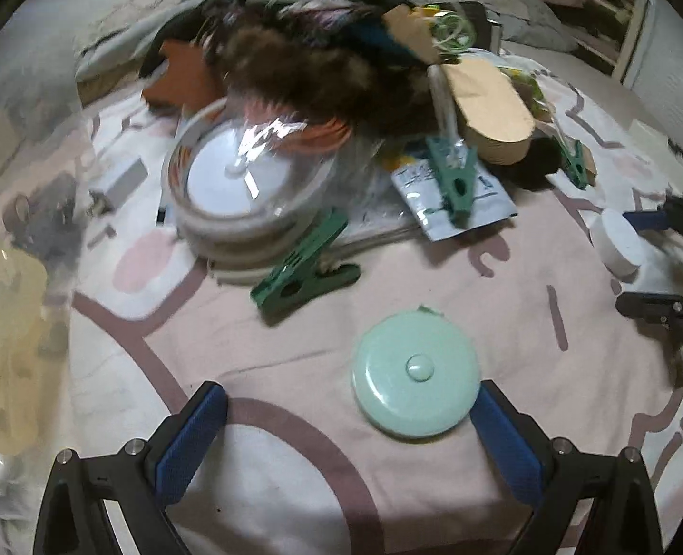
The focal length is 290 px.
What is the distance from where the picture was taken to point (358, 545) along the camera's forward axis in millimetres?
72

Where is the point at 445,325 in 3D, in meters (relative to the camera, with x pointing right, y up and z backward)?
(0.041, -0.019, -0.109)

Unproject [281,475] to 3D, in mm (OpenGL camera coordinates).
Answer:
(-22, -71, -87)

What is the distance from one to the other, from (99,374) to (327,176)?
152 millimetres

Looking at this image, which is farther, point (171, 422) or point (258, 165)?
point (258, 165)

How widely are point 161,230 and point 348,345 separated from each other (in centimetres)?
13.3

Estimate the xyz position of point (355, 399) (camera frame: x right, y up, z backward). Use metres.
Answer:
(0.005, -0.045, -0.102)

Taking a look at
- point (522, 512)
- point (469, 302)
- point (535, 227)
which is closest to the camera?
point (522, 512)

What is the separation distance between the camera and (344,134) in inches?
4.84

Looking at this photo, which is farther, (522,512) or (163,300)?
(163,300)

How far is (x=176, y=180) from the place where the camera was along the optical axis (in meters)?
0.121

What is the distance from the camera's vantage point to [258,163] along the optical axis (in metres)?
0.118

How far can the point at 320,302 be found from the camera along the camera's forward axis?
4.93 inches

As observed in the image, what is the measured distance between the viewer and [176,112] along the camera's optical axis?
261 millimetres

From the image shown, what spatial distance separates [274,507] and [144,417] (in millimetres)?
70

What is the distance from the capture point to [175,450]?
0.209ft

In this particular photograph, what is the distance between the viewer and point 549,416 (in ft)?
0.297

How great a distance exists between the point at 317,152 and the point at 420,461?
0.430 ft

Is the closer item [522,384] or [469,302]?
[522,384]

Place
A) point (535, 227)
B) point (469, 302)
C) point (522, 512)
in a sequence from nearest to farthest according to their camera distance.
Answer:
point (522, 512) → point (469, 302) → point (535, 227)

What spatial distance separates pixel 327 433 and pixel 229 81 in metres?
0.179

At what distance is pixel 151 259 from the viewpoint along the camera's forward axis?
143 mm

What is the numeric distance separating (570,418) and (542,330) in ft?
0.147
